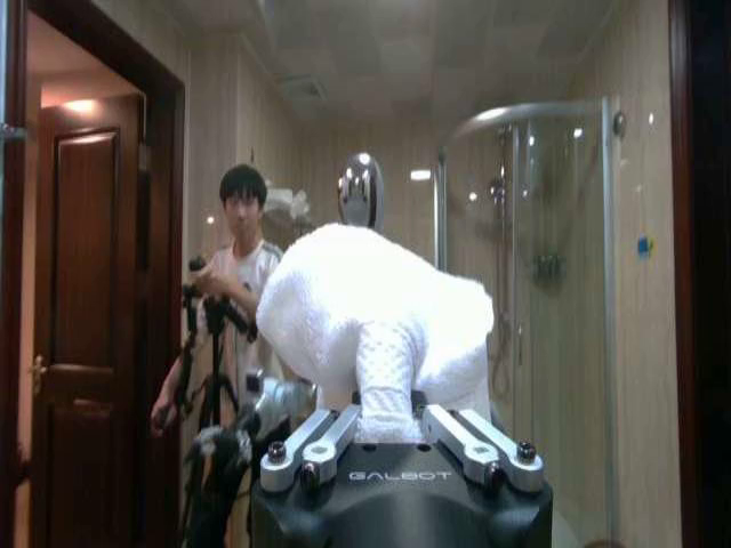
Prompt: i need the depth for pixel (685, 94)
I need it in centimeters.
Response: Approx. 133.6 centimeters.

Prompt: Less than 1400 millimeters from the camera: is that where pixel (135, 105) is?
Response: Nope.

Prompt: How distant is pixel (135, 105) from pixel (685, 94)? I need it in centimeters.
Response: Approx. 236.6 centimeters.

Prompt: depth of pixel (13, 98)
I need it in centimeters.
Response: Approx. 113.7 centimeters.

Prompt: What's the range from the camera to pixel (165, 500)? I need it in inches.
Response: Approx. 67.2 inches.

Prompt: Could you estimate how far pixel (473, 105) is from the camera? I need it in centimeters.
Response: Approx. 260.7 centimeters.

